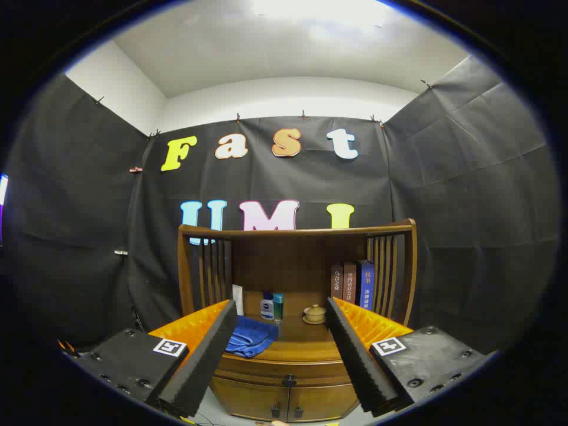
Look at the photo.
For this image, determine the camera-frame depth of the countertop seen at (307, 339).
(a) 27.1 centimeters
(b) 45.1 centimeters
(b)
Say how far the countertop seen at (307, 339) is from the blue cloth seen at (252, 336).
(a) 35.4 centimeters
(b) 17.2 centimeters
(b)
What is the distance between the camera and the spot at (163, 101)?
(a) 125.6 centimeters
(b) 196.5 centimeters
(b)
